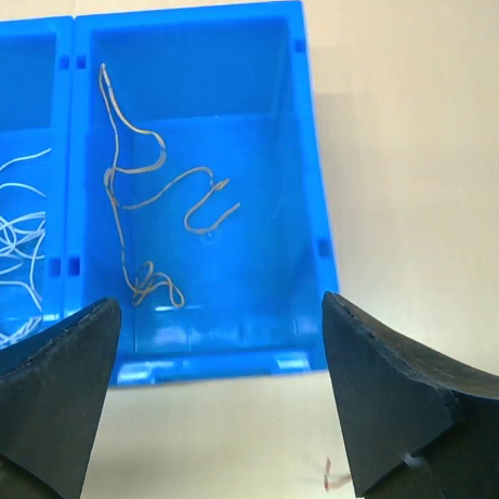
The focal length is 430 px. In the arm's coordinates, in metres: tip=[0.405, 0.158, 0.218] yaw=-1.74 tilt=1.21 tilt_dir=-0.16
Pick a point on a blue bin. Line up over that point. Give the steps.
Blue bin: pixel (214, 79)
Going straight down, the gripper lands at: (234, 350)
Error right in the picture: about -0.013 m
Error up in the picture: about 0.207 m
Picture right, in the arm's axes = (cos(yaw), sin(yaw)) = (cos(-1.74), sin(-1.74)) = (-0.168, -0.986)
Picture up, in the arm's axes = (-sin(yaw), cos(yaw)) = (0.986, -0.168)
Move = error right * picture right + error up * picture up = -0.013 * (-0.168, -0.986) + 0.207 * (0.986, -0.168) = (0.206, -0.022) m
Target = tip + move = (0.405, 0.158) + (0.206, -0.022) = (0.611, 0.136) m
Length of the move = sqrt(0.206^2 + (-0.022)^2) = 0.207 m
Lined up to begin with (within 0.02 m)? 0.207 >= 0.02, so no
